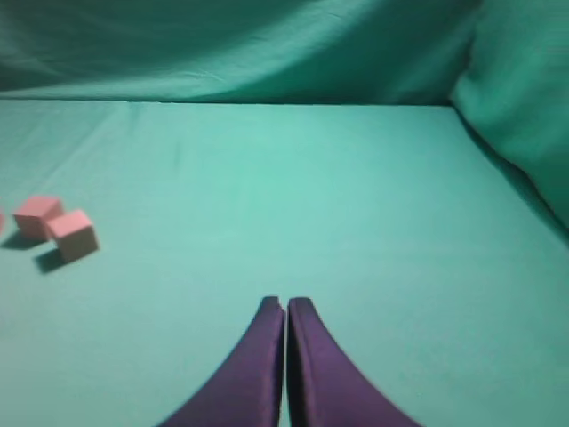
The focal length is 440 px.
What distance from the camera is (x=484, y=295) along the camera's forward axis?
331mm

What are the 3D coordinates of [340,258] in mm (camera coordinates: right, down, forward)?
(46, 51, 367)

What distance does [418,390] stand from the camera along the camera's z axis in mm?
266

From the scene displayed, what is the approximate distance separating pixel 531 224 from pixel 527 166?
0.370 feet

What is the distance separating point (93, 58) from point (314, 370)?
27.65 inches

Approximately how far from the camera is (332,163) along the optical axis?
0.51 metres

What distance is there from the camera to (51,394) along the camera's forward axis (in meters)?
0.27

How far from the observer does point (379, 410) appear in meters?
0.07

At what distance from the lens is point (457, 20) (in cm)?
63.2

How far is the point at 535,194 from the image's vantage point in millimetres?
460

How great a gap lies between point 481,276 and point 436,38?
427 millimetres

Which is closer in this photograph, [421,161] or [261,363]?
[261,363]

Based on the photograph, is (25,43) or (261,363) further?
(25,43)

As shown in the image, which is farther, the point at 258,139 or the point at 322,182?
the point at 258,139

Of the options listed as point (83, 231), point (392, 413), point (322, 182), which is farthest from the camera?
point (322, 182)

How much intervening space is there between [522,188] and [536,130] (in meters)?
0.07

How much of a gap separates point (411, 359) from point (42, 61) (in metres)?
0.68

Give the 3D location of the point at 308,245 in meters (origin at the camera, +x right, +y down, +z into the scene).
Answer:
(0.020, 0.042, 0.380)

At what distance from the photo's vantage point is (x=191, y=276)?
1.155ft

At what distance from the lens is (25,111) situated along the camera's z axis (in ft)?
2.13

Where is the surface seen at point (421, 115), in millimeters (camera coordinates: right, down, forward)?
(193, -117, 624)

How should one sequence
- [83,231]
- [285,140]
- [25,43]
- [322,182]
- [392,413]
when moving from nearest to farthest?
[392,413] < [83,231] < [322,182] < [285,140] < [25,43]

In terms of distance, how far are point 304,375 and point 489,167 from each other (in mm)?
487
